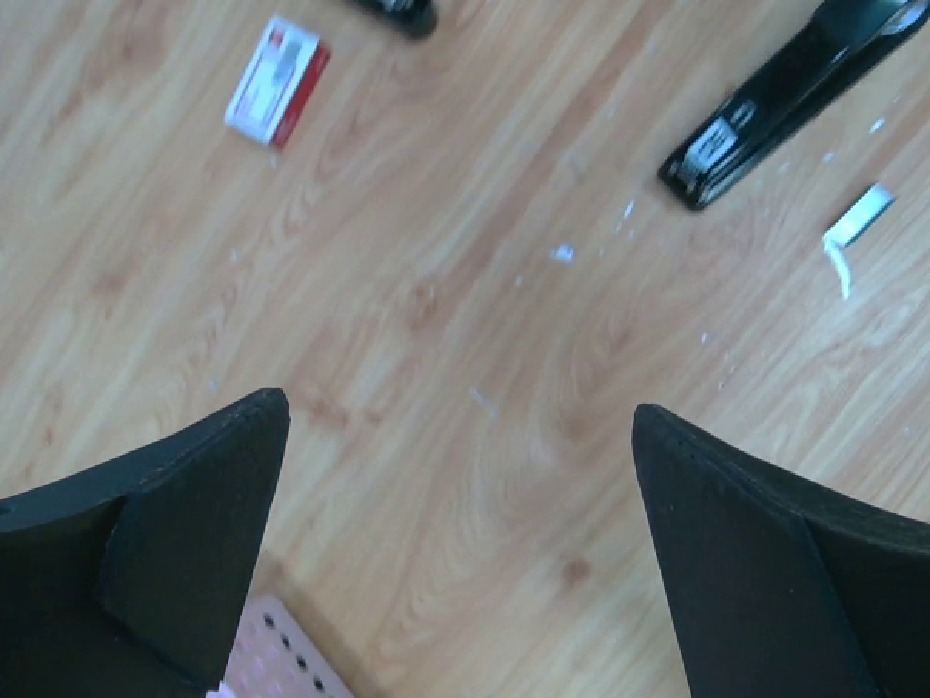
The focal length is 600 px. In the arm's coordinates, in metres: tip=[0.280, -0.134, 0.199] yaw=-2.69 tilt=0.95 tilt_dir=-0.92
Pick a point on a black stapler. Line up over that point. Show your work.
Black stapler: pixel (883, 5)
Going straight down, the gripper lands at: (553, 387)
Offset right in the image ≈ 0.142 m
Offset up in the image ≈ 0.165 m
Image right, in the arm's axes = (cos(yaw), sin(yaw)) = (cos(-2.69), sin(-2.69)) = (-0.900, -0.436)
Image up, in the arm's axes = (-sin(yaw), cos(yaw)) = (0.436, -0.900)
Move = offset right × image right + offset up × image up = 0.142 × (-0.900, -0.436) + 0.165 × (0.436, -0.900) = (-0.056, -0.210) m
Goal = tip + move = (0.280, -0.134) + (-0.056, -0.210) = (0.224, -0.344) m
Length of the move = √((-0.056)² + (-0.210)²) = 0.217 m
Lined up already (within 0.02 m)? 0.217 ≥ 0.02, so no
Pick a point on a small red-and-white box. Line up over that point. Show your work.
Small red-and-white box: pixel (290, 57)
Going straight down, the gripper lands at: (553, 387)
Offset right in the image ≈ -0.158 m
Offset up in the image ≈ 0.193 m
Image right, in the arm's axes = (cos(yaw), sin(yaw)) = (cos(-2.69), sin(-2.69)) = (-0.900, -0.436)
Image up, in the arm's axes = (-sin(yaw), cos(yaw)) = (0.436, -0.900)
Move = offset right × image right + offset up × image up = -0.158 × (-0.900, -0.436) + 0.193 × (0.436, -0.900) = (0.226, -0.105) m
Goal = tip + move = (0.280, -0.134) + (0.226, -0.105) = (0.506, -0.239) m
Length of the move = √(0.226² + (-0.105)²) = 0.249 m
Lined up already (within 0.02 m)? 0.249 ≥ 0.02, so no
